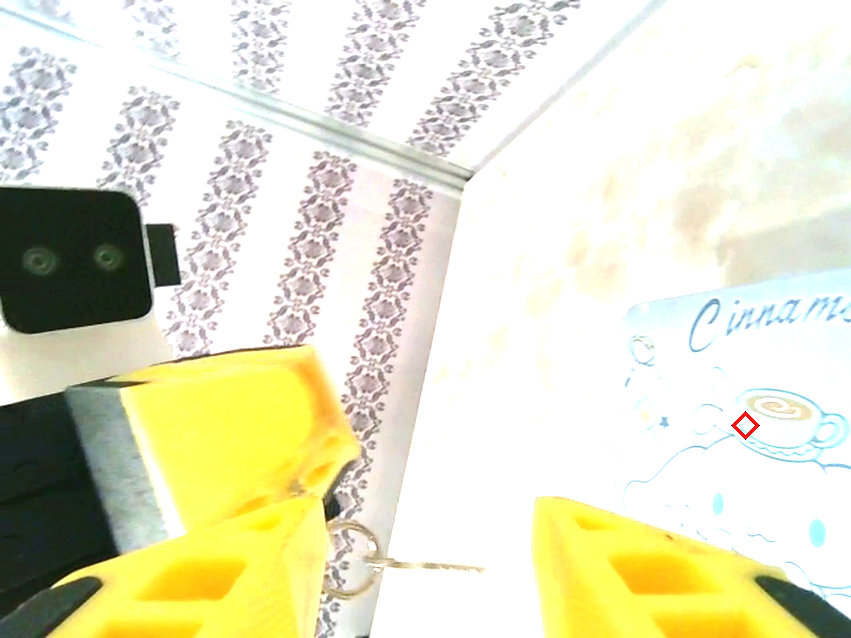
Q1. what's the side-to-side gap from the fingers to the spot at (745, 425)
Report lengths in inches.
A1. 4.4 right

